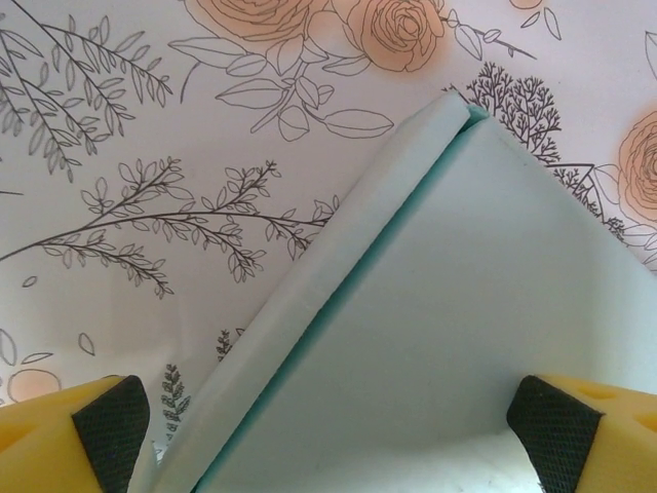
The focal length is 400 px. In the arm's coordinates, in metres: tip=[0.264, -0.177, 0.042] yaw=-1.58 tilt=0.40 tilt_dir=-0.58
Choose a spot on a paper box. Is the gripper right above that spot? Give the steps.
Paper box: pixel (452, 318)
Spot straight below the gripper: (339, 393)
Gap right in the picture ≈ 0.021 m
Gap up in the picture ≈ 0.020 m
Picture right, in the arm's axes = (cos(yaw), sin(yaw)) = (cos(-1.58), sin(-1.58)) = (-0.009, -1.000)
Picture up, in the arm's axes = (-sin(yaw), cos(yaw)) = (1.000, -0.009)
Move = gap right × picture right + gap up × picture up = 0.021 × (-0.009, -1.000) + 0.020 × (1.000, -0.009) = (0.020, -0.021) m
Goal = tip + move = (0.264, -0.177) + (0.020, -0.021) = (0.284, -0.198) m
Length of the move = √(0.020² + (-0.021)²) = 0.029 m
Lined up (within 0.02 m)? 0.029 ≥ 0.02, so no
